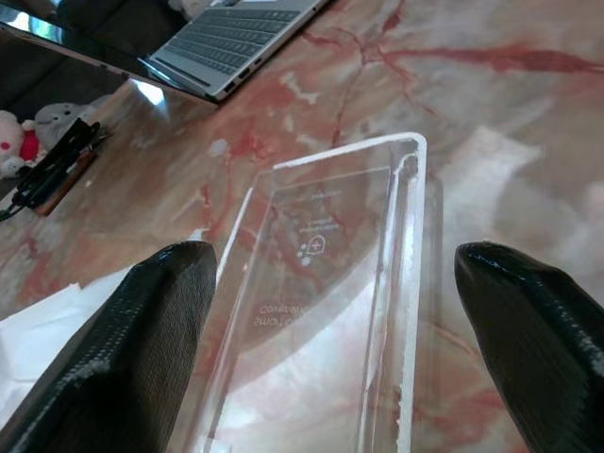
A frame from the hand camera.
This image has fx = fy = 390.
**Say how far the surface at (569, 310) is from the tray at pixel (320, 237). Measure in centimeters.**
Around 15.4 centimetres, point to point.

**Guess how far the tray at pixel (320, 237) is from the lens. Measure in centimeters.**
The tray at pixel (320, 237) sits about 21.3 centimetres away.

**Given the surface at (174, 199) and the surface at (510, 288), return the one farther from the camera.**
The surface at (174, 199) is farther.

**I want the depth gap: how far behind the surface at (507, 392) is the surface at (485, 29)? Measure in centimeters.**
It's 16.5 centimetres deeper.

